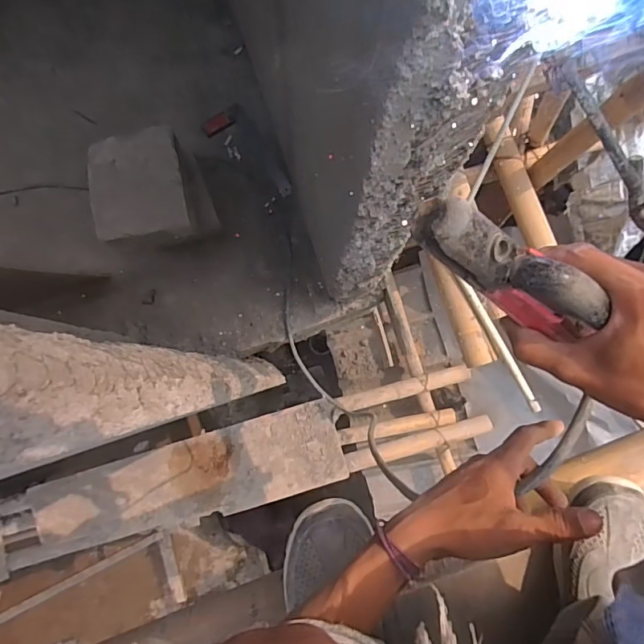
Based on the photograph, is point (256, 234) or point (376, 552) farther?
point (256, 234)

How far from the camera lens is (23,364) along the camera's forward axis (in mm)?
184

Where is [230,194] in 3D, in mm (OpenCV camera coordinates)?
(-251, -350, 1351)

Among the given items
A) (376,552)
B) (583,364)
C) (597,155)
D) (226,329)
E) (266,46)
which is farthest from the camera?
(597,155)

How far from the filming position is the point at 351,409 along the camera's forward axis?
8.301ft

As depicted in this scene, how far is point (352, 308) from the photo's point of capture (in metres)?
1.339

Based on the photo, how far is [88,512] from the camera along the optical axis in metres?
2.458

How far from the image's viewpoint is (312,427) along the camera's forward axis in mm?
2478

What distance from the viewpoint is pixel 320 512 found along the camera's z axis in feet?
1.580

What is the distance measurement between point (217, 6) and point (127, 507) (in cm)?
218.5

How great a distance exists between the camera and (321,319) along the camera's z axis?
1351 mm

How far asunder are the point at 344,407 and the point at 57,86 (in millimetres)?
1818

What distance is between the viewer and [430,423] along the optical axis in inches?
99.44

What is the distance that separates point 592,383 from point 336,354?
8.664 feet

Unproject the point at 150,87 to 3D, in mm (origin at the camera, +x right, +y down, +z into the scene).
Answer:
(-501, -684, 1435)

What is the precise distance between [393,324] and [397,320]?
29 mm

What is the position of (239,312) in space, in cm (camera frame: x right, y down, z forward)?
(-23.0, -2.6, 137.2)

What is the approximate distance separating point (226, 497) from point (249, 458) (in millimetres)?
216

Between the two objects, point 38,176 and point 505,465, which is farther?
point 38,176

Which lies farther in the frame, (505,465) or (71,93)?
(71,93)

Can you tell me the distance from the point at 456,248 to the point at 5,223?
1.479 m

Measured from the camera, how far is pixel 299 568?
47.7 cm

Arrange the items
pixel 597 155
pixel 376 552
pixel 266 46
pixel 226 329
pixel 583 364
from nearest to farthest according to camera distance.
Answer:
pixel 583 364
pixel 376 552
pixel 266 46
pixel 226 329
pixel 597 155
